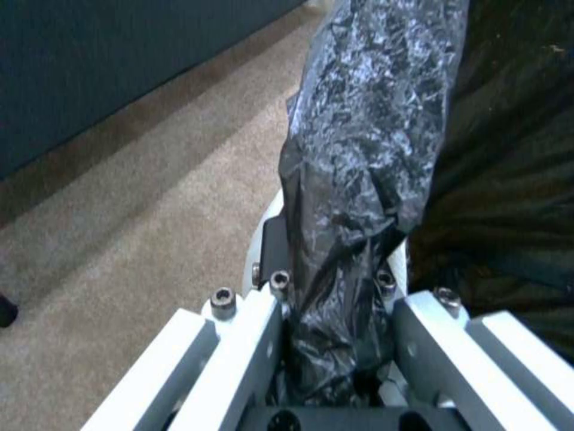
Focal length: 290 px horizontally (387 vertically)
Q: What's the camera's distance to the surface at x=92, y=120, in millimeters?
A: 355
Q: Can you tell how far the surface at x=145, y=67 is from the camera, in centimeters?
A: 38.5
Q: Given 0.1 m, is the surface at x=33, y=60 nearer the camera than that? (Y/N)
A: N.
